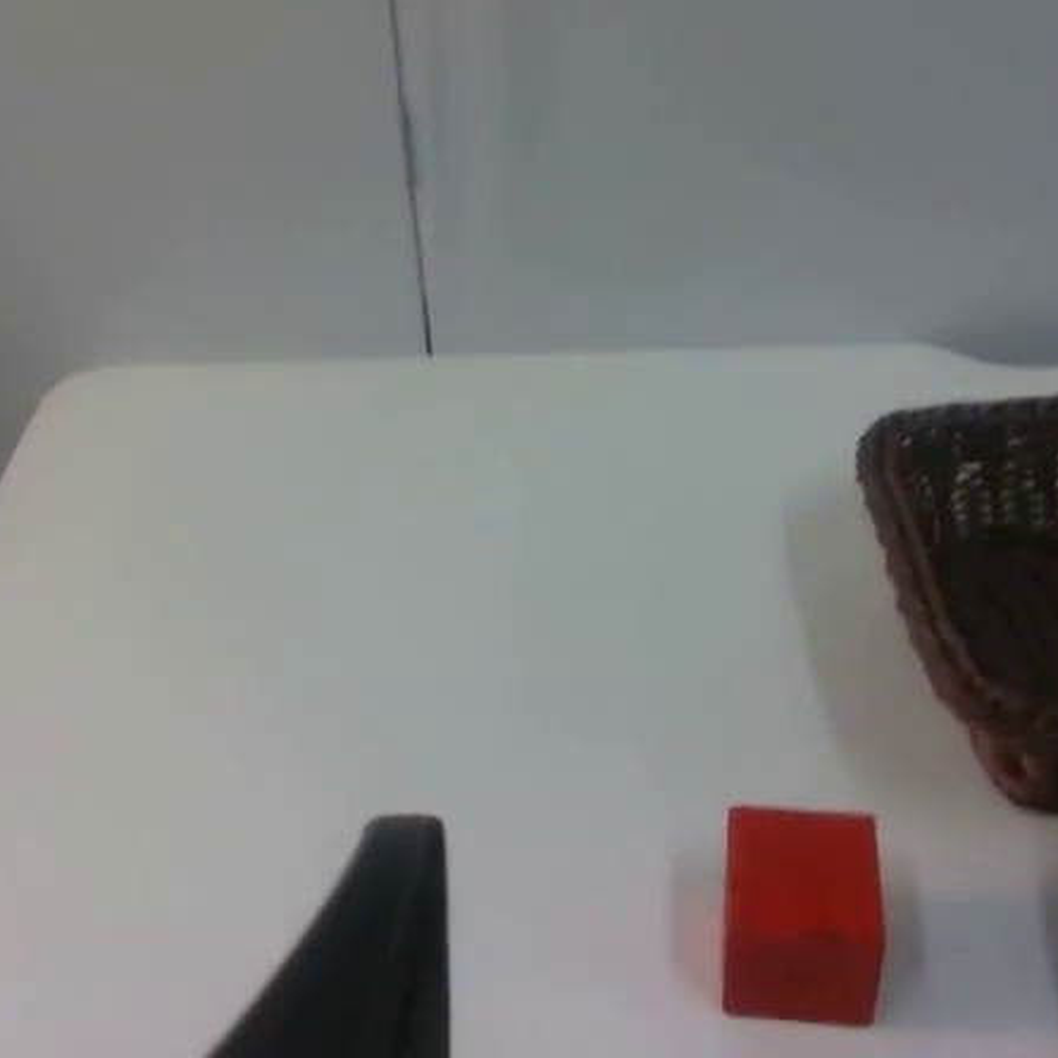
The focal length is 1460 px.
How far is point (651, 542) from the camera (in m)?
0.679
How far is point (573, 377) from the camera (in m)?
0.792
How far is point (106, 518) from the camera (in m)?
0.719
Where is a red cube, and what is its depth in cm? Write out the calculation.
Location: (801, 911)
Edges: (723, 912), (885, 919)
Apparent size = sqrt((885 - 723)^2 + (919 - 912)^2) = 162 px
Real size: about 4.9 cm
Distance = focal length * real size / apparent size = 1460 * 4.9 / 162 = 44.2 cm
